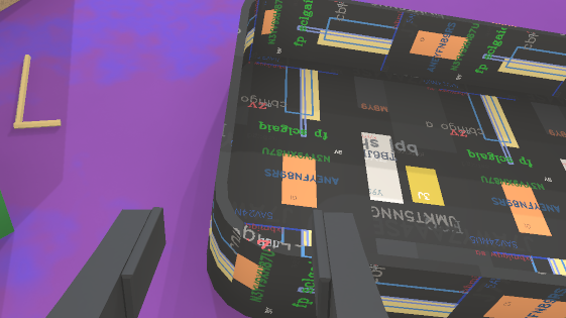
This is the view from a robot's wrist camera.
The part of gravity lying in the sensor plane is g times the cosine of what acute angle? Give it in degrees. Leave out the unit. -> 47
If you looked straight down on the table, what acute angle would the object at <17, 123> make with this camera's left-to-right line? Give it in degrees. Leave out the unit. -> 75
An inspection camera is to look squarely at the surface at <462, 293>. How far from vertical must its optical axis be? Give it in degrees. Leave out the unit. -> 90
